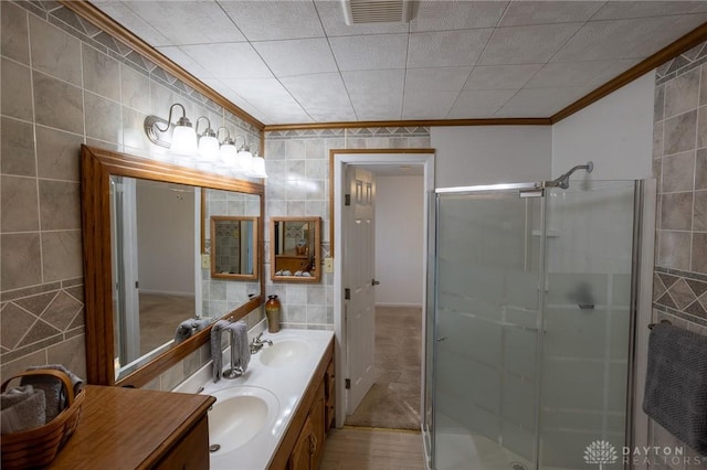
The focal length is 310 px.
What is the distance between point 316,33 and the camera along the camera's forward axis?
119 centimetres

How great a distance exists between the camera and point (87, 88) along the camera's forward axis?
104cm

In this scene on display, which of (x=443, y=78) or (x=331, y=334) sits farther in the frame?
(x=331, y=334)

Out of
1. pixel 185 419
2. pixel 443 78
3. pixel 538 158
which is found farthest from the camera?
pixel 538 158

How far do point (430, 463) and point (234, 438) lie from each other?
1368 millimetres

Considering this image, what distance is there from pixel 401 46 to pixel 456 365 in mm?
1930

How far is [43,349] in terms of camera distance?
35.2 inches

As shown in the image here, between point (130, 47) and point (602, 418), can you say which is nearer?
point (130, 47)

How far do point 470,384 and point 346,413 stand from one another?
1.06 m

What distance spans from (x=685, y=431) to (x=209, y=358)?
2078mm

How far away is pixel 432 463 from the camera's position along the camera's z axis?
81.0 inches

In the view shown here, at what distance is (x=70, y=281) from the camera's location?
977 mm

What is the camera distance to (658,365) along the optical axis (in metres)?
1.28

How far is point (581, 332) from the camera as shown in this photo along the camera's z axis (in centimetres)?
173

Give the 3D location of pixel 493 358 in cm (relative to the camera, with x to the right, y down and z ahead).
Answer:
(90, 79, 202)

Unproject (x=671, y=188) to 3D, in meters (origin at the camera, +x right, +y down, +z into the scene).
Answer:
(1.33, -0.20, 1.31)

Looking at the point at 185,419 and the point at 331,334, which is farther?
the point at 331,334

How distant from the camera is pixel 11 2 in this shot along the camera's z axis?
2.66 feet

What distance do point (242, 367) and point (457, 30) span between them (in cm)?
188

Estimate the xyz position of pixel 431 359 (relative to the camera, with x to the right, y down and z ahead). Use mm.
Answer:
(555, 885, 2236)

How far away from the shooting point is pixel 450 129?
2.30 meters

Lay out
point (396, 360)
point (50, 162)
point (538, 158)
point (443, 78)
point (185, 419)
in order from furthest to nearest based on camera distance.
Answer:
1. point (396, 360)
2. point (538, 158)
3. point (443, 78)
4. point (50, 162)
5. point (185, 419)

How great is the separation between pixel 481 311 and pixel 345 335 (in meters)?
1.04
